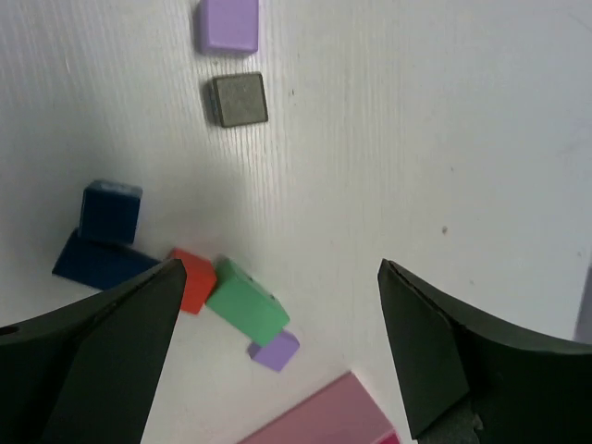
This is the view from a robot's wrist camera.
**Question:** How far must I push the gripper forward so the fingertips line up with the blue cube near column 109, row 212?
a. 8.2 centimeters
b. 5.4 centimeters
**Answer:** b

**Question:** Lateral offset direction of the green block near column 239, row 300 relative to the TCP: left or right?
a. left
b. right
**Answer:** a

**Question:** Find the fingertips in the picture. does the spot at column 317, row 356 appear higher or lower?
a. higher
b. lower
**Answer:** b

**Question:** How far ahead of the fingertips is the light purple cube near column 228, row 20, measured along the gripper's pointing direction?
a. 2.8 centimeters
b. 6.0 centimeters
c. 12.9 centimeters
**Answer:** c

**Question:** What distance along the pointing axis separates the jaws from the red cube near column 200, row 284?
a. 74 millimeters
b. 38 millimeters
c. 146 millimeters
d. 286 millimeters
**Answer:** b

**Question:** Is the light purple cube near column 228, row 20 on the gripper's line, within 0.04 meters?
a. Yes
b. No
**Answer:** b

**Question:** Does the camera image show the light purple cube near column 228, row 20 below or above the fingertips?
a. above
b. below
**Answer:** a

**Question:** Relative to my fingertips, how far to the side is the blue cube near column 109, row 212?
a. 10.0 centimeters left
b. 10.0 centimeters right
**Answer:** a

